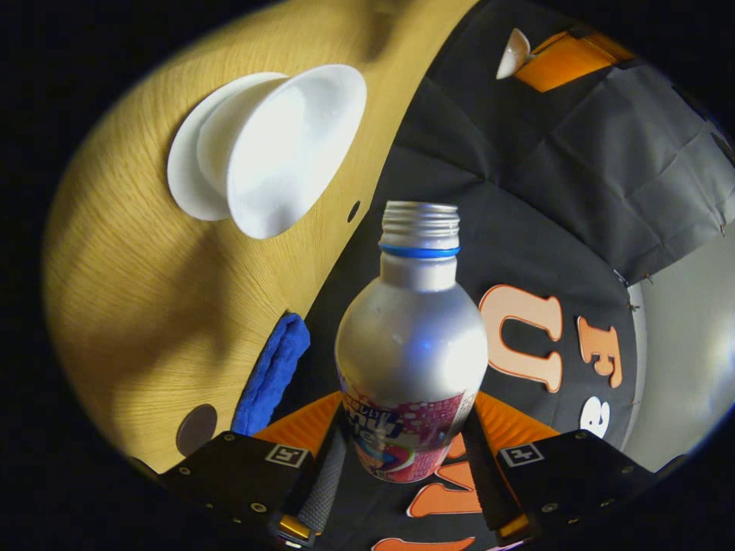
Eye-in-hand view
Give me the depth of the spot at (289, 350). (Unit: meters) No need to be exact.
Approximately 0.37 m.
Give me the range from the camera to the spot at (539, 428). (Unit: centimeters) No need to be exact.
Approximately 7 cm.
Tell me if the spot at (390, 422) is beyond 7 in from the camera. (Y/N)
N.
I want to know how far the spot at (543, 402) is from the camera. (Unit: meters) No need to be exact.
Approximately 0.42 m.
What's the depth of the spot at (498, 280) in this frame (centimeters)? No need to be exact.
Approximately 53 cm.
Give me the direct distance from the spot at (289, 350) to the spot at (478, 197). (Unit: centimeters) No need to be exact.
Approximately 61 cm.
